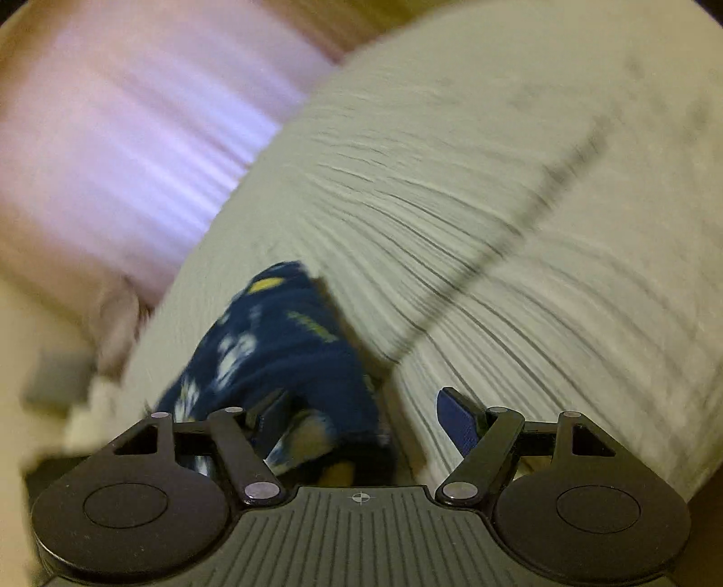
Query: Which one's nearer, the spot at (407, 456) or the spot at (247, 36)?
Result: the spot at (407, 456)
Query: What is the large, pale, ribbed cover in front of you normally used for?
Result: Covering a bed
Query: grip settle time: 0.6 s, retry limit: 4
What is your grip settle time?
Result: My grip settle time is 0.6 s.
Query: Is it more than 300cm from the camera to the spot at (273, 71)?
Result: no
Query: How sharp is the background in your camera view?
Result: Blurry and out of focus
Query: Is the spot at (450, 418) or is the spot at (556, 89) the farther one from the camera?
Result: the spot at (556, 89)
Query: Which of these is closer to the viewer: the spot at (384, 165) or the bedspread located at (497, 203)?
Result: the bedspread located at (497, 203)
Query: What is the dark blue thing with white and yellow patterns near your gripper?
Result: A piece of patterned fabric
